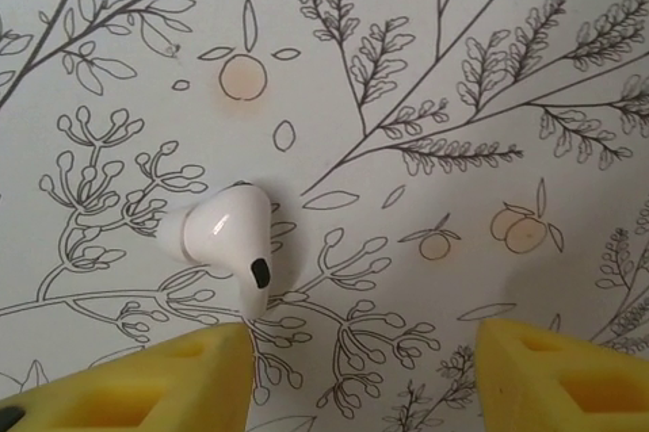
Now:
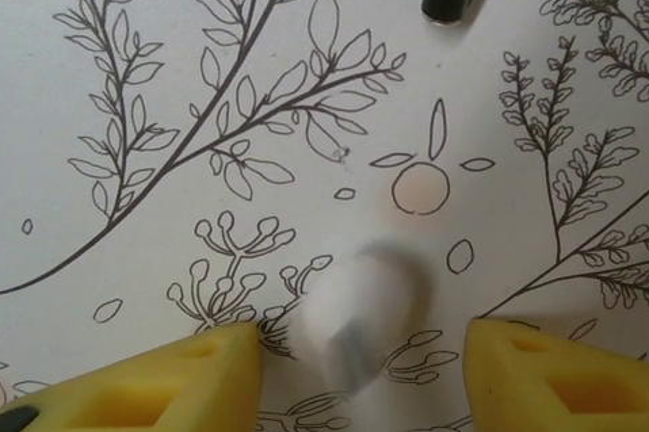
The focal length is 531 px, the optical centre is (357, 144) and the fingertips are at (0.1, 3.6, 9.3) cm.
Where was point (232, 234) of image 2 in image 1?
[90, 127]
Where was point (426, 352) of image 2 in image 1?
[269, 224]
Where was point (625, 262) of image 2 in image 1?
[419, 133]
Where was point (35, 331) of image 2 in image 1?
out of view
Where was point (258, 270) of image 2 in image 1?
[116, 158]
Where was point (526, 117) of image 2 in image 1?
[320, 11]
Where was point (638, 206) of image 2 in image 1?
[422, 84]
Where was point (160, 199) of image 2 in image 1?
[23, 98]
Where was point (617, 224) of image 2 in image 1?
[407, 100]
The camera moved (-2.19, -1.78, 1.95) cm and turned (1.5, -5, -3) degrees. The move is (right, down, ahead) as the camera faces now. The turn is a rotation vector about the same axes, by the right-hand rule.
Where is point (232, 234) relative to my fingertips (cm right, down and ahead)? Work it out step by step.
Match in image 1: (90, 127)
Lens distortion: small
Corrected for the turn = (90, 127) rotated by (-1.5, 5, 3) degrees = (147, 129)
Parallax in y = 129 - 234 = -105 px
Pixels from centre = 129 - 144 = -15 px
Depth = (focal length * move down - pixels from centre * move ahead) / parallax = (531 * (-1.78) - (-15) * 1.95) / (-105) = (-945.18 - (-29.25)) / (-105) = -915.93 / (-105) = 8.7 cm
Right of the camera = (x - centre x) * depth / focal length = (232 - 357) * 8.7 / 531 = -2.0 cm
Down from the camera = (y - centre y) * depth / focal length = (234 - 144) * 8.7 / 531 = 1.5 cm
Offset = (right, down, depth) - fingertips = (-2.0, 1.5, 8.7) - (0.1, 3.6, 9.3) = (-2.1, -2.1, -0.6) cm
Would the fingertips close on that exact spot? no
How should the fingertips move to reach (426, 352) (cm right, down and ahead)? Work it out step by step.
Match in image 1: (269, 224)
Lens distortion: small
Corrected for the turn = (269, 224) rotated by (-1.5, 5, 3) degrees = (311, 234)
Parallax in y = 234 - 352 = -118 px
Pixels from centre = 234 - 144 = 90 px
Depth = (focal length * move down - pixels from centre * move ahead) / parallax = (531 * (-1.78) - 90 * 1.95) / (-118) = (-945.18 - 175.5) / (-118) = -1120.68 / (-118) = 9.5 cm
Right of the camera = (x - centre x) * depth / focal length = (426 - 357) * 9.5 / 531 = 1.2 cm
Down from the camera = (y - centre y) * depth / focal length = (352 - 144) * 9.5 / 531 = 3.7 cm
Offset = (right, down, depth) - fingertips = (1.2, 3.7, 9.5) - (0.1, 3.6, 9.3) = (1.1, 0.1, 0.2) cm
Would the fingertips close on that exact spot? yes
